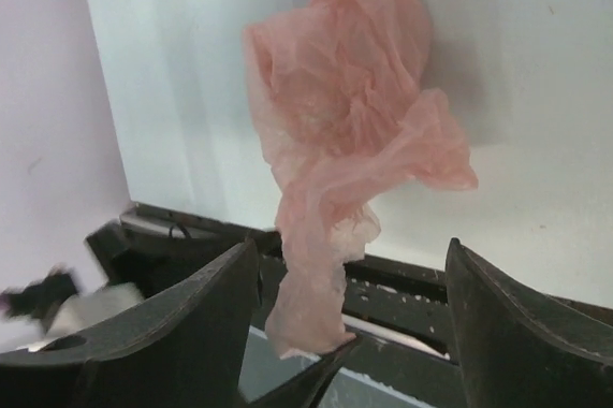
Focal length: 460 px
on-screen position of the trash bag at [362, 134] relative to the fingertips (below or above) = above
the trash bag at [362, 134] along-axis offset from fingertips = 0.170 m
